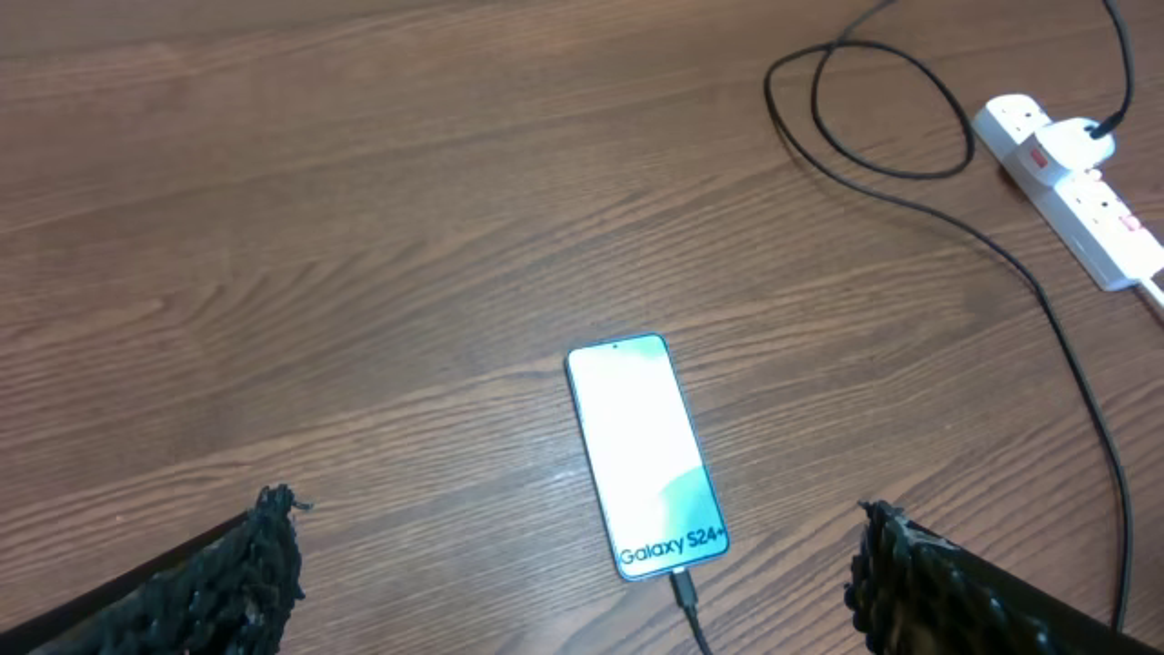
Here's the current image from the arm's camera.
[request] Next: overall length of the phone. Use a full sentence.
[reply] Judging from the image, the phone is about 0.155 m long.
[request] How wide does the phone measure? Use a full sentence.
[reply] For the phone, the width is 0.073 m.
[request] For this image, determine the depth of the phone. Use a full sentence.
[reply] The phone lies at roughly 0.391 m from the camera.
